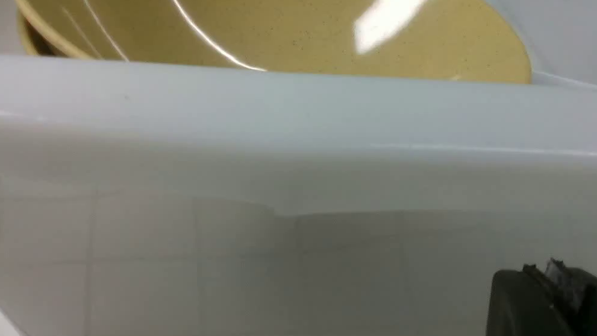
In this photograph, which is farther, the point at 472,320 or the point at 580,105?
the point at 472,320

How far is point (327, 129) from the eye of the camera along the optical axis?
0.112 meters

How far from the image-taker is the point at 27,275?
0.599ft

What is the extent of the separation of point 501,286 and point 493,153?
2.7 centimetres

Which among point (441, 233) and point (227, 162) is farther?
point (441, 233)

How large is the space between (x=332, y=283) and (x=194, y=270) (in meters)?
0.046

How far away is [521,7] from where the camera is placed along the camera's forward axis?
0.510 m

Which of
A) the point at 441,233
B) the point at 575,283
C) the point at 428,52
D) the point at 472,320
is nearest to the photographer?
the point at 575,283

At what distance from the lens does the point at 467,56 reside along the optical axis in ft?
0.917

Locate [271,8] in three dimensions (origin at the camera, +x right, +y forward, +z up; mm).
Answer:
(-16, 328, 95)

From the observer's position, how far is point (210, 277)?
0.181 meters

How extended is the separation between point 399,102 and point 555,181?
3.8 centimetres

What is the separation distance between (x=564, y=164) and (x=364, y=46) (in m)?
0.220

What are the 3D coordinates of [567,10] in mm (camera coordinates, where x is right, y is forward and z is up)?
(218, 432, 128)

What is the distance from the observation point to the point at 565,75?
0.429 metres

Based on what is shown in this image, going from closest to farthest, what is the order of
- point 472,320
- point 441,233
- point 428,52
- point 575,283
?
point 575,283
point 441,233
point 472,320
point 428,52

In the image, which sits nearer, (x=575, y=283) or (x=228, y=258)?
(x=575, y=283)

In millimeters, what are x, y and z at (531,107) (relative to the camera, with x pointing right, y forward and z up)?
(53, 122, 14)

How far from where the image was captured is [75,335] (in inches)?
8.57

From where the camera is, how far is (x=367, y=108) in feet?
0.383

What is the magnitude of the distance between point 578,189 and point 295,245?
3.18 inches

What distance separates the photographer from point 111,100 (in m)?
0.114

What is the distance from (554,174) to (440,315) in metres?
0.104
